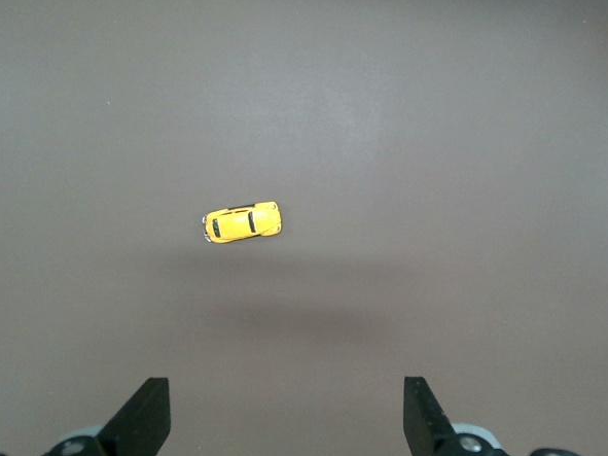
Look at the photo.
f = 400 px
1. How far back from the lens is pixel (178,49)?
0.540 metres
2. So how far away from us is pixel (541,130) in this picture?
0.553 metres
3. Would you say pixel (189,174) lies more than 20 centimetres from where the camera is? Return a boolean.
true
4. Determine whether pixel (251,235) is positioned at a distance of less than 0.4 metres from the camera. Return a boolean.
false
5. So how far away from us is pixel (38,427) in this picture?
0.616 metres
